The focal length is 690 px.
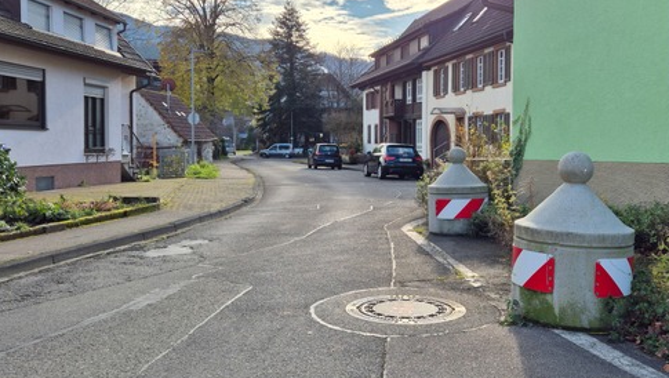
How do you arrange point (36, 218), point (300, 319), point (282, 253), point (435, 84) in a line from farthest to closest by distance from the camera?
point (435, 84) > point (36, 218) > point (282, 253) > point (300, 319)

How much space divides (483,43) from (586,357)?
28.4m

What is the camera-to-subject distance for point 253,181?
27174mm

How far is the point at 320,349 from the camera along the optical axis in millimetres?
4931

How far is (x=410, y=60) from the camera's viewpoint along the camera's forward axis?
44.1 meters

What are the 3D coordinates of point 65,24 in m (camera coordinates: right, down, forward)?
(-8.33, -5.10, 21.71)

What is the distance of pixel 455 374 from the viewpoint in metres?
4.38

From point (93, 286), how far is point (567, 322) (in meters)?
4.91

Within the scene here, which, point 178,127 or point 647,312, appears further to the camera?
point 178,127

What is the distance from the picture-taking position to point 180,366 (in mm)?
4616

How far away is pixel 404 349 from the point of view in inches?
194

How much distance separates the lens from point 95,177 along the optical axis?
2212 cm

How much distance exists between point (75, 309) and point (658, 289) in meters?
5.01

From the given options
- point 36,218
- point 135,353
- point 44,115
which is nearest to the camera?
point 135,353

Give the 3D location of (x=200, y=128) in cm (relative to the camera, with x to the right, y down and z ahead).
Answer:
(-902, -404, 4691)

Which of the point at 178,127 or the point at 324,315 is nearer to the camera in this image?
the point at 324,315

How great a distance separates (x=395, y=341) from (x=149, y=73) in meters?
22.6

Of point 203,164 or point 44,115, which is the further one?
point 203,164

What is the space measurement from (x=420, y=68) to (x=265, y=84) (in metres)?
17.0

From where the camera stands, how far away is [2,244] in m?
9.94

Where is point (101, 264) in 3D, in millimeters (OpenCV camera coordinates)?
(-2997, 969, 8930)

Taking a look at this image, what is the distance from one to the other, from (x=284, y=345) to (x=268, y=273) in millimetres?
2905

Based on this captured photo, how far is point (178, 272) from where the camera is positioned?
8.20 metres
